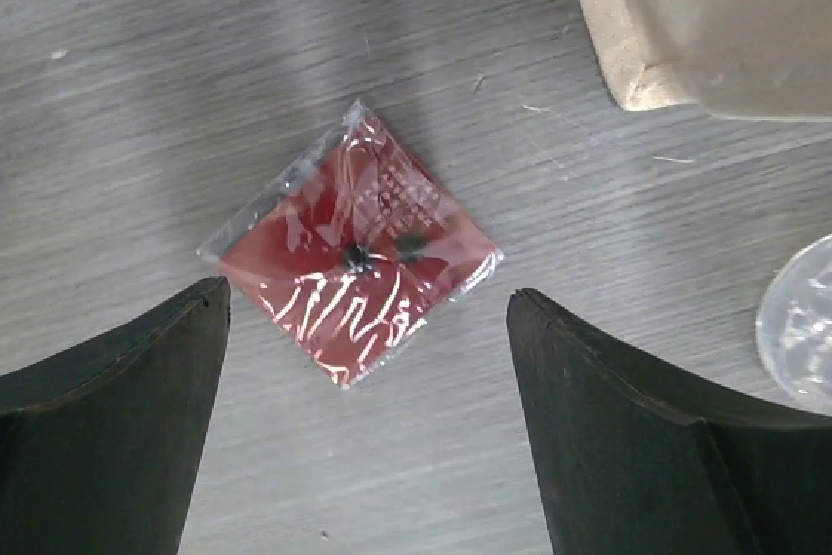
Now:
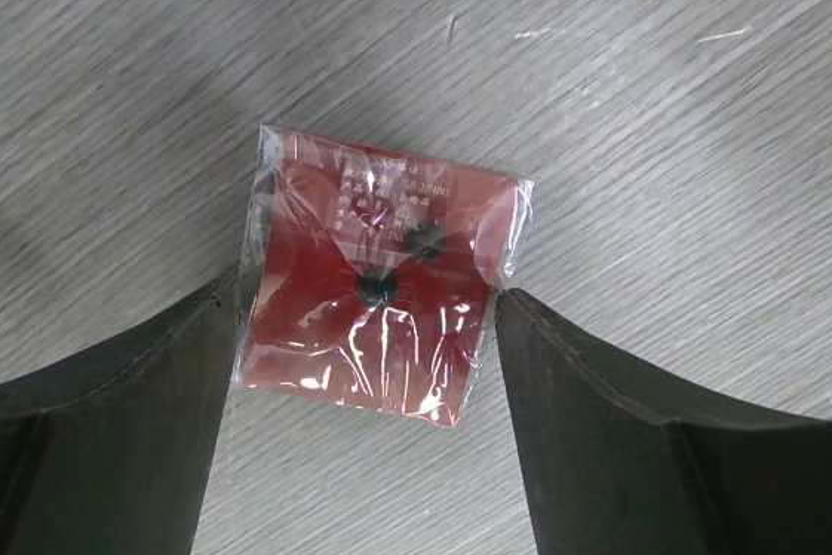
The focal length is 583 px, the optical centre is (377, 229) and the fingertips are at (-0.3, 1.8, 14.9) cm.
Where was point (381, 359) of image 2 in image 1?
[325, 310]
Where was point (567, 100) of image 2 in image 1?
[545, 167]
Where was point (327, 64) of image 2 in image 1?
[378, 77]
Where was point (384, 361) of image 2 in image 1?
[327, 313]
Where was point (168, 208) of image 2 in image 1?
[218, 142]
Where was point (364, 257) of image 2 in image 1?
[365, 231]
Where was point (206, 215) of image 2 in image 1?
[244, 158]
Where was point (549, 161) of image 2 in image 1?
[518, 207]
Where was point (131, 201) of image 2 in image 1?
[190, 126]
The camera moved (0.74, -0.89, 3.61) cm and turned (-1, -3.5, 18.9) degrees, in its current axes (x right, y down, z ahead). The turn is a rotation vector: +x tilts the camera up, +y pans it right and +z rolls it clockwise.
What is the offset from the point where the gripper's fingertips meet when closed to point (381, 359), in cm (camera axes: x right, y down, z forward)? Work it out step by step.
Match in image 1: (325, 310)
Lens distortion: small
Without the rotation = (325, 310) rotated by (1, 3.5, -18.9) degrees = (387, 306)
Parallax in y = 306 − 359 = -53 px
Pixels from centre = 306 − 229 = 77 px
Depth = (focal length × move down − pixels from centre × move ahead) ÷ parallax = (583 × (-0.89) − 77 × 3.61) ÷ (-53) = (-518.87 − 277.97) ÷ (-53) = -796.84 ÷ (-53) = 15.0 cm
Right of the camera = (x − centre x) × depth ÷ focal length = (381 − 377) × 15.0 ÷ 583 = 0.1 cm
Down from the camera = (y − centre y) × depth ÷ focal length = (359 − 229) × 15.0 ÷ 583 = 3.3 cm
Offset = (right, down, depth) − fingertips = (0.1, 3.3, 15.0) − (-0.3, 1.8, 14.9) = (0.4, 1.5, 0.1) cm
Is that point where the fingertips would close? maybe
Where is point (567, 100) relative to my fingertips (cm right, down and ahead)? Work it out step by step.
Match in image 1: (545, 167)
Lens distortion: small
Without the rotation = (545, 167) rotated by (1, 3.5, -18.9) degrees = (552, 98)
Parallax in x = 552 − 567 = -15 px
Pixels from centre = 552 − 377 = 175 px
Depth = (focal length × move right − pixels from centre × move ahead) ÷ parallax = (583 × 0.74 − 175 × 3.61) ÷ (-15) = (431.42 − 631.75) ÷ (-15) = -200.33 ÷ (-15) = 13.4 cm
Right of the camera = (x − centre x) × depth ÷ focal length = (567 − 377) × 13.4 ÷ 583 = 4.4 cm
Down from the camera = (y − centre y) × depth ÷ focal length = (100 − 229) × 13.4 ÷ 583 = -3.0 cm
Offset = (right, down, depth) − fingertips = (4.4, -3.0, 13.4) − (-0.3, 1.8, 14.9) = (4.7, -4.8, -1.5) cm
Is that point where the fingertips would close? no
